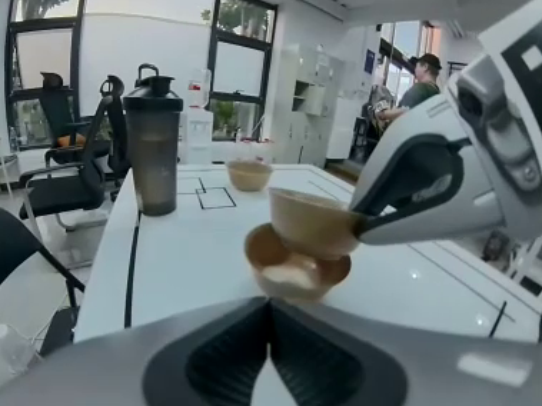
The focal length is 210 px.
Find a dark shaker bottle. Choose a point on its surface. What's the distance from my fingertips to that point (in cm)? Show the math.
Where the fingertips would meet: pixel (277, 288), depth ≈ 11.0 cm
Dark shaker bottle: pixel (155, 159), depth ≈ 30.1 cm
Forward = object depth - fingertip depth = 30.1 - 11.0 = 19.1 cm
Right of the fingertips ≈ -16.9 cm
Down from the fingertips ≈ -9.9 cm
Straight-line distance = √(forward² + right² + down²) = √(19.1² + (-16.9)² + (-9.9)²) = 27.4 cm
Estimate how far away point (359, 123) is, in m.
3.541
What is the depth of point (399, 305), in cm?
22.0
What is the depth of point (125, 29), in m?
1.955
